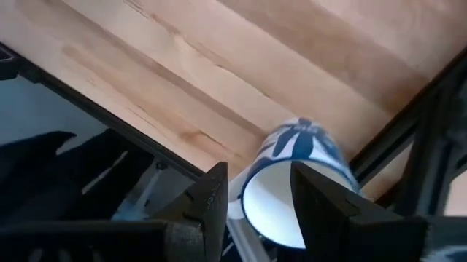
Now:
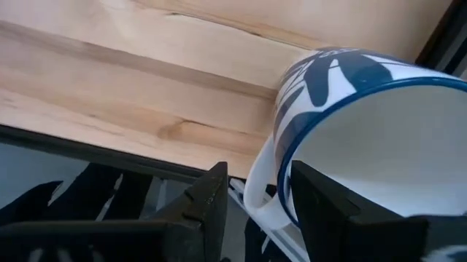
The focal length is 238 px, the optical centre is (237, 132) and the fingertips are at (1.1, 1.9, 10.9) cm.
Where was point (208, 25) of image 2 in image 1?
[239, 80]
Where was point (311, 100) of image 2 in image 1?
[273, 152]
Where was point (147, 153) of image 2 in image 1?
[167, 145]
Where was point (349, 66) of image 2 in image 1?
[299, 142]
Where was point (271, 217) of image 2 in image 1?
[233, 211]
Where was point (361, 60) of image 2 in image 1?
[307, 141]
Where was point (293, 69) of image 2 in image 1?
[280, 127]
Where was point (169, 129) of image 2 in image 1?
[189, 134]
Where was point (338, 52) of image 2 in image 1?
[304, 129]
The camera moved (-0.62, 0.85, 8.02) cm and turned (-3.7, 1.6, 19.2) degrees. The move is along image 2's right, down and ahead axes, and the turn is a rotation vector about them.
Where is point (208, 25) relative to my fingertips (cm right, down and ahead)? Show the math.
Match in image 1: (239, 80)
Lens distortion: small
Without the rotation = (239, 80) rotated by (3.7, -1.6, -19.2) degrees = (212, 67)
Shift in y = 67 - 25 = 42 px
Pixels from centre = 67 - 132 = -65 px
Depth = (focal length * move down - pixels from centre * move ahead) / shift = (238 * 0.85 - (-65) * 8.02) / 42 = (202.3 - (-521.3)) / 42 = 723.6 / 42 = 17.2 cm
Right of the camera = (x - centre x) * depth / focal length = (208 - 237) * 17.2 / 238 = -2.1 cm
Down from the camera = (y - centre y) * depth / focal length = (25 - 132) * 17.2 / 238 = -7.7 cm
From the fingertips = (right, down, depth) - fingertips = (-2.1, -7.7, 17.2) - (1.1, 1.9, 10.9) = (-3.2, -9.6, 6.3) cm
Between the fingers? no
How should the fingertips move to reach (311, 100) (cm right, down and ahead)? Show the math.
Match in image 1: (273, 152)
Lens distortion: small
Without the rotation = (273, 152) rotated by (3.7, -1.6, -19.2) degrees = (268, 125)
Shift in x = 268 - 311 = -43 px
Pixels from centre = 268 - 237 = 31 px
Depth = (focal length * move right - pixels from centre * move ahead) / shift = (238 * (-0.62) - 31 * 8.02) / (-43) = (-147.56 - 248.62) / (-43) = -396.18 / (-43) = 9.2 cm
Right of the camera = (x - centre x) * depth / focal length = (311 - 237) * 9.2 / 238 = 2.9 cm
Down from the camera = (y - centre y) * depth / focal length = (100 - 132) * 9.2 / 238 = -1.2 cm
From the fingertips = (right, down, depth) - fingertips = (2.9, -1.2, 9.2) - (1.1, 1.9, 10.9) = (1.8, -3.1, -1.7) cm
Between the fingers? no
